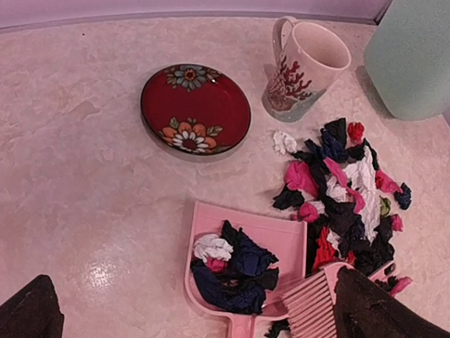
from the camera's view, the pink dustpan is, relative to the floral red plate seen at (193, 106), on the right.
In this photo, the way the floral red plate seen at (193, 106) must go, left or right, to reach the beige cup is right.
The answer for where the floral red plate seen at (193, 106) is vertically in the image relative to the pink dustpan is up.
The pink dustpan is the target; the vertical direction the beige cup needs to travel in the image is down.
